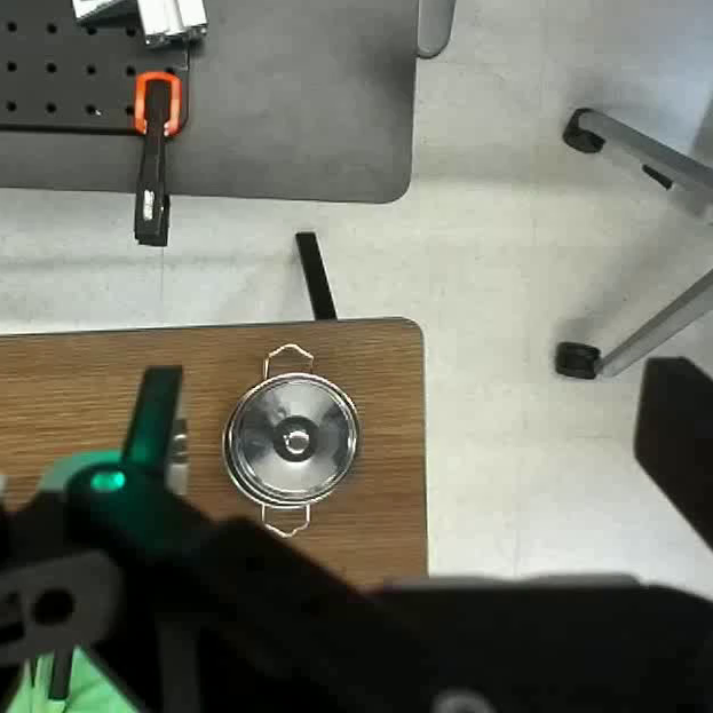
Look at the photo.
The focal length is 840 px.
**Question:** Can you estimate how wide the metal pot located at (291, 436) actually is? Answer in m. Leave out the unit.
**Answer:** 0.094

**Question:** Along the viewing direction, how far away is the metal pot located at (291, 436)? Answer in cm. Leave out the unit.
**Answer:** 60.6

